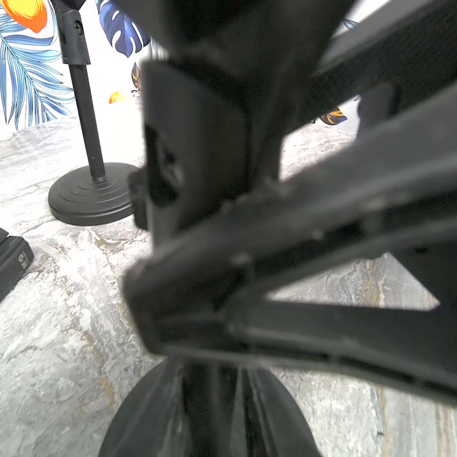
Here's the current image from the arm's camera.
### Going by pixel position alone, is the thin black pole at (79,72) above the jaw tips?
yes

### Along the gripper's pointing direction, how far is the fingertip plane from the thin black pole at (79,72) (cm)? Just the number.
21.5

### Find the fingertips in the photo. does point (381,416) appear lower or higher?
lower

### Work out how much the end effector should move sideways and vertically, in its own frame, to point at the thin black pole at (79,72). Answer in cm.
left: 13.2, up: 9.3

